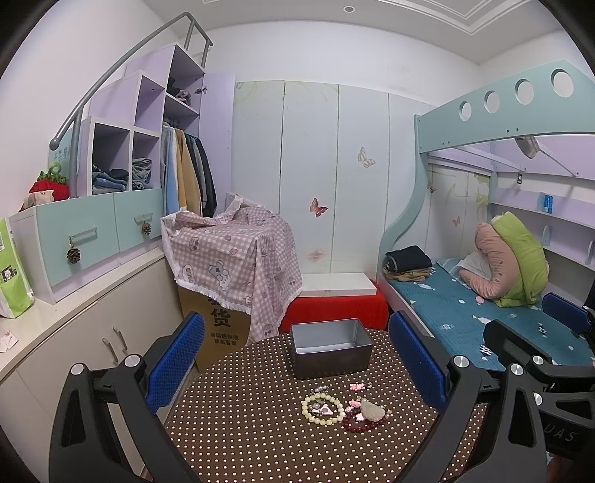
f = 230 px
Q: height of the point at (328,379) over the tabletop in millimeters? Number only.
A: 0
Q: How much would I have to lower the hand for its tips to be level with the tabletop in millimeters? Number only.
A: 260
